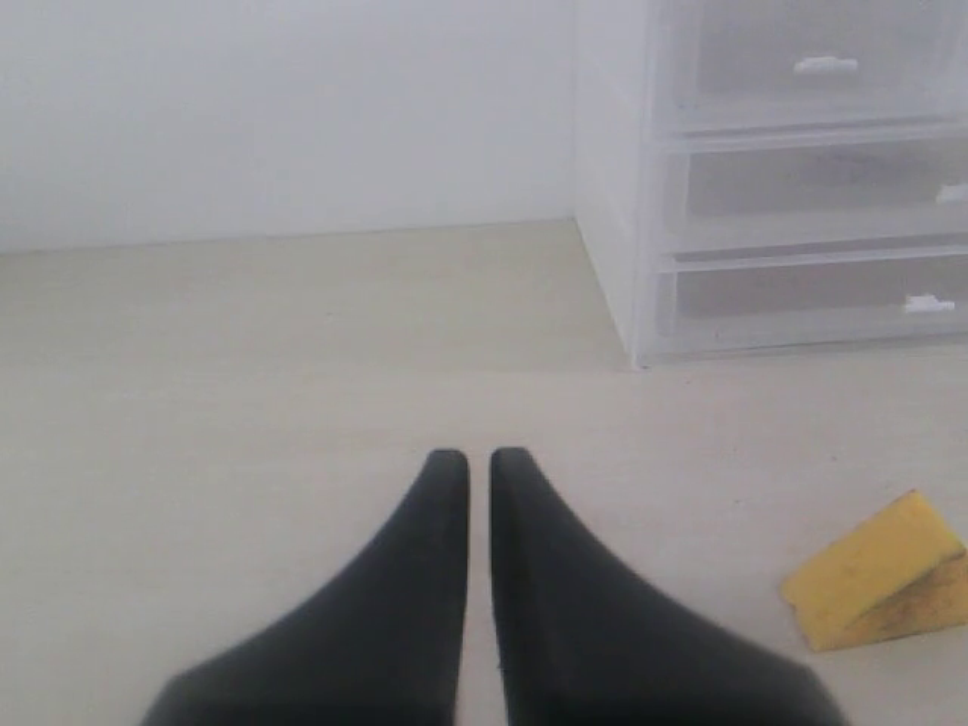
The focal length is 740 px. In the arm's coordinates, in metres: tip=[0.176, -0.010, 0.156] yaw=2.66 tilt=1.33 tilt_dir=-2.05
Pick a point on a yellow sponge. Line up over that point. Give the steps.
Yellow sponge: pixel (879, 586)
Spot straight below the gripper: below the image
Error right in the image: about 0.152 m
Error up in the image: about 0.108 m
Image right, in the arm's axes = (cos(yaw), sin(yaw)) = (cos(2.66), sin(2.66)) = (-0.886, 0.463)
Image up, in the arm's axes = (-sin(yaw), cos(yaw)) = (-0.463, -0.886)
Move = error right * image right + error up * image up = 0.152 * (-0.886, 0.463) + 0.108 * (-0.463, -0.886) = (-0.185, -0.025) m
New position = tip + move = (0.176, -0.010) + (-0.185, -0.025) = (-0.009, -0.035) m
Distance to move = sqrt((-0.185)^2 + (-0.025)^2) = 0.187 m
Lined up before the move (within 0.02 m)? 0.187 >= 0.02, so no
